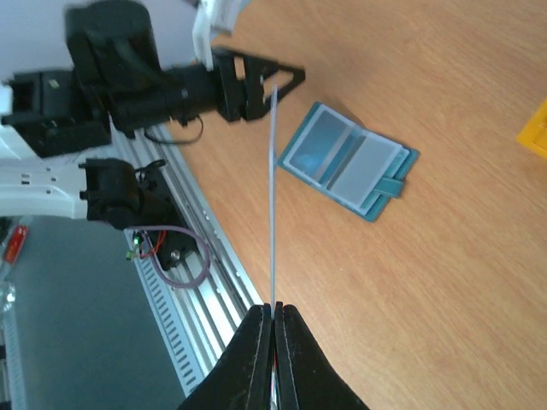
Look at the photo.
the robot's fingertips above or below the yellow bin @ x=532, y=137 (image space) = below
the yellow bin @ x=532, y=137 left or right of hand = right
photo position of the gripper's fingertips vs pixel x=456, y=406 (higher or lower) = higher
